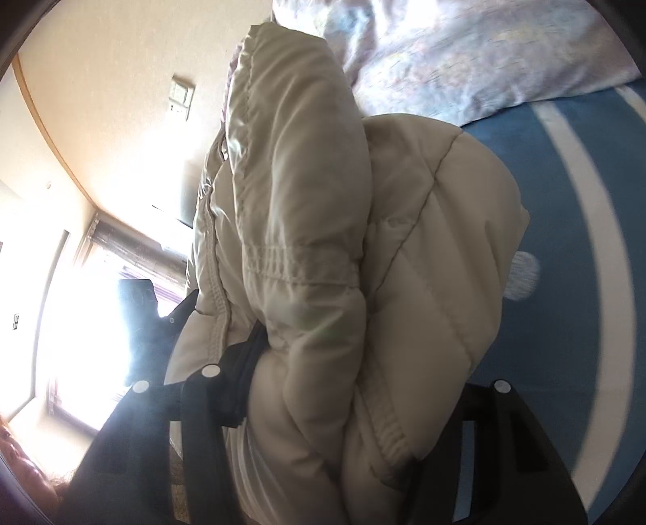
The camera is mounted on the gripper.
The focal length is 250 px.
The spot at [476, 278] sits 66 mm from the camera.
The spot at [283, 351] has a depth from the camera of 82 mm.
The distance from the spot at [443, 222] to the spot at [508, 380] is 115 mm.
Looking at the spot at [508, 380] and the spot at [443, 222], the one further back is the spot at [508, 380].
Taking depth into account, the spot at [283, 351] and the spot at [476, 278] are 69 mm apart.
